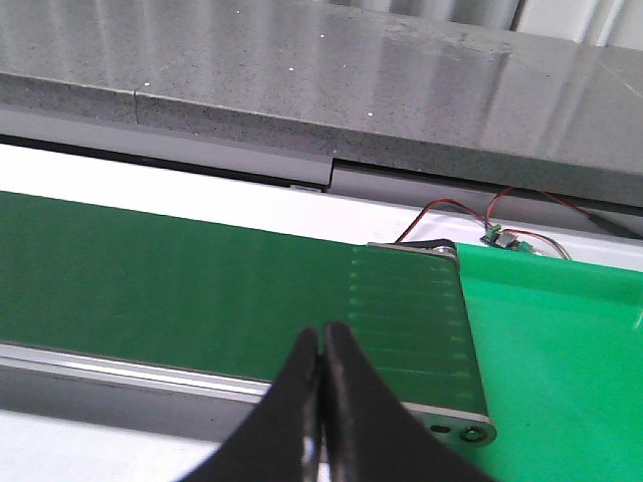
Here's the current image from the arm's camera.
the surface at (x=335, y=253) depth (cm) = 40.2
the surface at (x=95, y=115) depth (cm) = 55.6
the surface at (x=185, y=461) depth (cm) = 32.2
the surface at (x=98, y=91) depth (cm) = 54.1
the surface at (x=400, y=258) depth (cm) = 40.6
